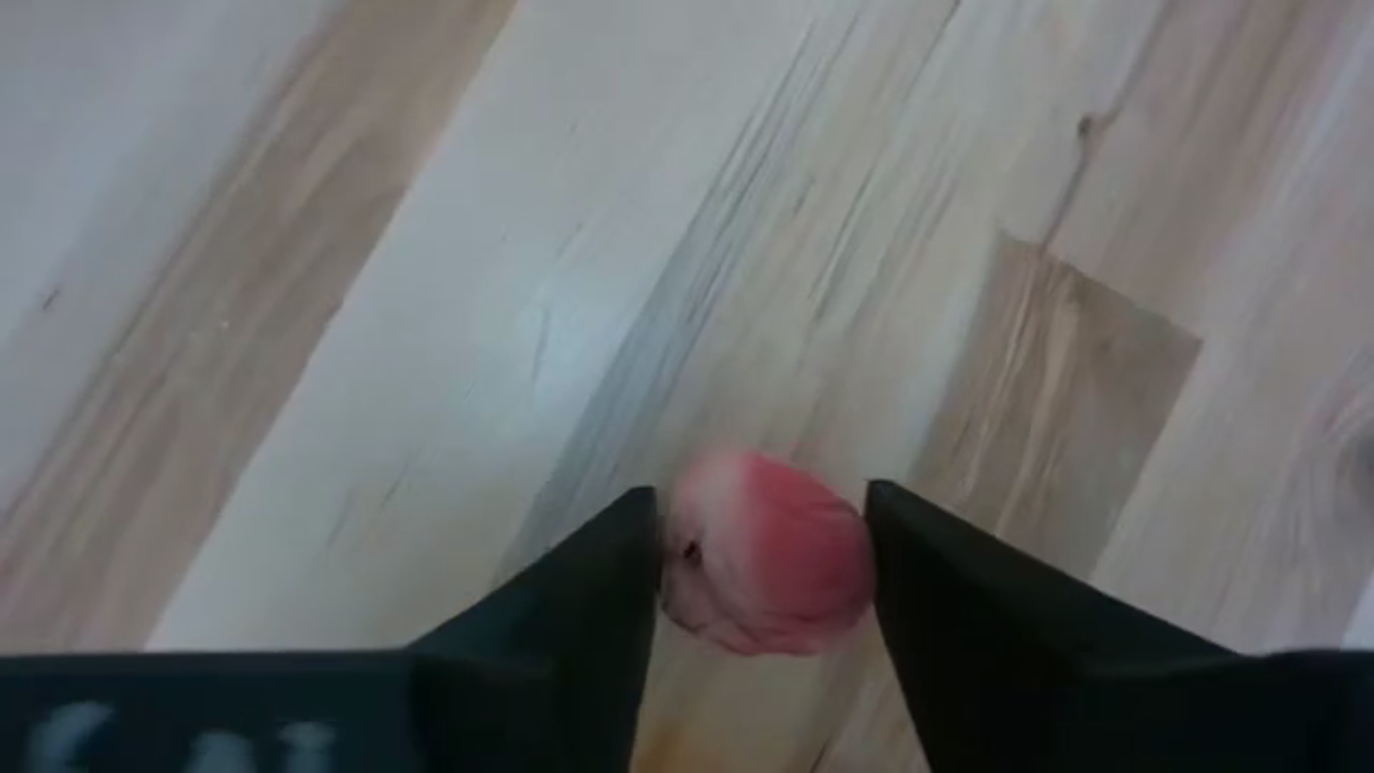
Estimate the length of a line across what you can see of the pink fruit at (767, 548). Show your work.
True size ≈ 2.9 cm
Opposite edges: (767, 456), (767, 653)
Apparent size = 653 - 456 = 197 px
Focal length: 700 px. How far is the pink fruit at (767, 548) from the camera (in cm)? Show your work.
Depth = focal length * true size / apparent size = 700 * 2.9 / 197 = 10.3 cm
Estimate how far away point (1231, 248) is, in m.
0.121
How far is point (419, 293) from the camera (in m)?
0.117
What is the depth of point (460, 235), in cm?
11.8
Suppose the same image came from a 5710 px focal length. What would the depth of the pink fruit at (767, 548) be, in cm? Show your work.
Depth = focal length * true size / apparent size = 5710 * 2.9 / 197 = 84.1 cm
